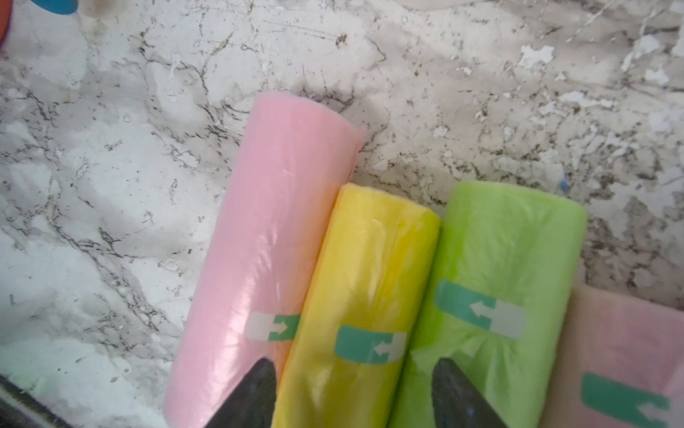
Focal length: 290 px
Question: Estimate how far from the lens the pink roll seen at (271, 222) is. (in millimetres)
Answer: about 116 millimeters

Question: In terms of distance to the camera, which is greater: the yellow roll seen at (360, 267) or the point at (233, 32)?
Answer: the point at (233, 32)

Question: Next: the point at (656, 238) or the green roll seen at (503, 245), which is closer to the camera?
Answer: the green roll seen at (503, 245)

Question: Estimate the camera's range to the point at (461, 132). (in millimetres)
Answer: about 146 millimeters

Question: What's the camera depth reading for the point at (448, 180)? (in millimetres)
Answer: about 145 millimeters

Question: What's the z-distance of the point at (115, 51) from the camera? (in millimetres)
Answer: about 189 millimeters

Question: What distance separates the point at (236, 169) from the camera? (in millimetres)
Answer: about 120 millimeters

